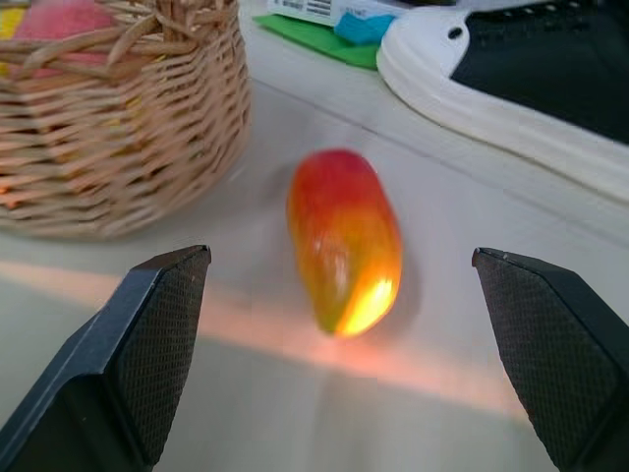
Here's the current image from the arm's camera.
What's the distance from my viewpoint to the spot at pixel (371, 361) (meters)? 0.181
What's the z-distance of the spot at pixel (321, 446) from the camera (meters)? 0.154
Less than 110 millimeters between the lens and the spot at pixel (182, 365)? yep
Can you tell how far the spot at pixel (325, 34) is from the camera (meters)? 0.403
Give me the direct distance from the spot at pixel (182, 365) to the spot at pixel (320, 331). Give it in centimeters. 11.3
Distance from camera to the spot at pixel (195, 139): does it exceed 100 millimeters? yep
